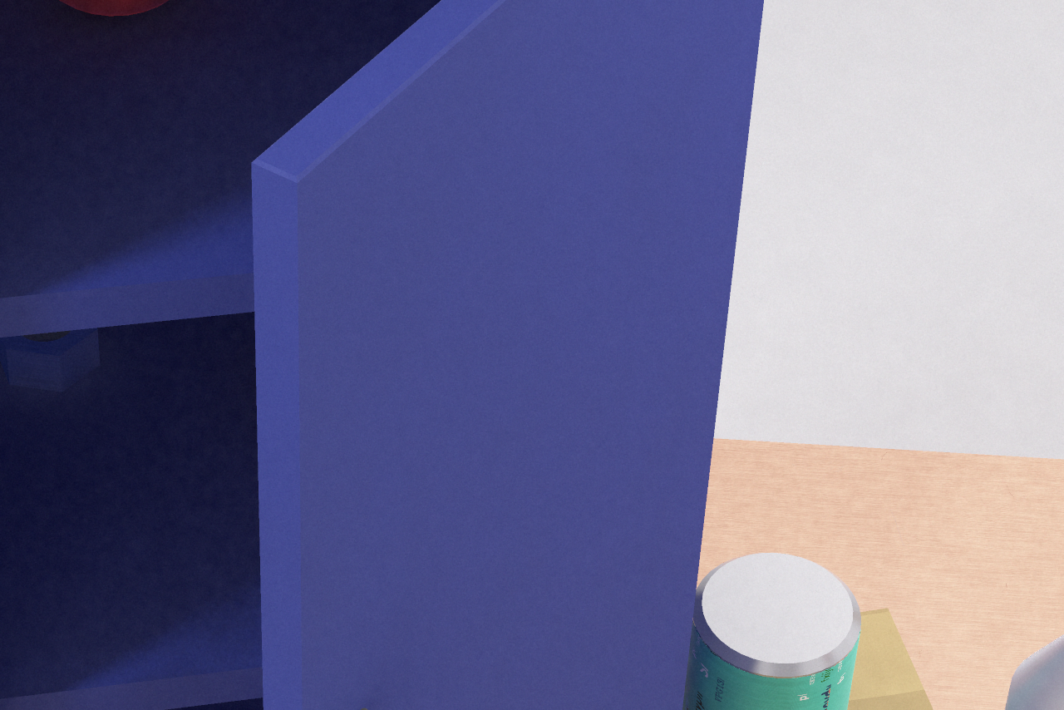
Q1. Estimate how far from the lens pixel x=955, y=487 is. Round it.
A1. About 1.6 metres

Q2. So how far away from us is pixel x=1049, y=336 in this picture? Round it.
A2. About 2.7 metres

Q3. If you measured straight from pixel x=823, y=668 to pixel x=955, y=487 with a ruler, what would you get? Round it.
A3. About 0.3 metres

